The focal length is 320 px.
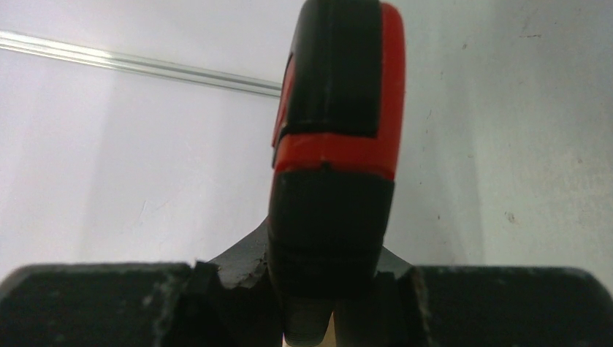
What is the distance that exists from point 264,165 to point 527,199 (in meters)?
0.65

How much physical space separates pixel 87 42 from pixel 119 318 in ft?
2.81

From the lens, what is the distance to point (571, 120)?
154mm

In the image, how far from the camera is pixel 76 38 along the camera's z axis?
673 millimetres

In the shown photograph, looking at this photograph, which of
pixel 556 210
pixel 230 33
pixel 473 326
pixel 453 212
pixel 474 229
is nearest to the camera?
pixel 473 326

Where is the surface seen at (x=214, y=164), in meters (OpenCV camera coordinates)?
(-0.218, -0.021, 0.748)

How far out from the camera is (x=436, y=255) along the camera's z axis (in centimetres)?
23.9

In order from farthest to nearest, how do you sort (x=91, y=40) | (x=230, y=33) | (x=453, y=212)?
(x=91, y=40) > (x=230, y=33) > (x=453, y=212)

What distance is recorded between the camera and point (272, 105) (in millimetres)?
823

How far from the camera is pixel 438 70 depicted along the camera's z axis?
267 mm

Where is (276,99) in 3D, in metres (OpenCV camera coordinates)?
(-0.079, -0.194, 0.829)

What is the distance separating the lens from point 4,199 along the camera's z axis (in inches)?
24.66

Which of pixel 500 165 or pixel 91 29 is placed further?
pixel 91 29

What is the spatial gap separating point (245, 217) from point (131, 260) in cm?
25.1

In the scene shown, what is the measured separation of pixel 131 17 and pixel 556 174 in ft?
2.32

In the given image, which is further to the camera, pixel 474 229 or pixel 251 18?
pixel 251 18

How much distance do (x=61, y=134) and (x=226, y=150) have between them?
34.9 cm

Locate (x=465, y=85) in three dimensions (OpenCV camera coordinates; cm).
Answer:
(11.8, -6.6, 23.2)

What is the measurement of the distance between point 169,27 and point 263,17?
196 mm

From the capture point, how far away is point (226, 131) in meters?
0.78

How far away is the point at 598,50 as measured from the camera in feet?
0.48

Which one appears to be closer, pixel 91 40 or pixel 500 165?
pixel 500 165

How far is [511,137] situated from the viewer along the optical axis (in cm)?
18.7
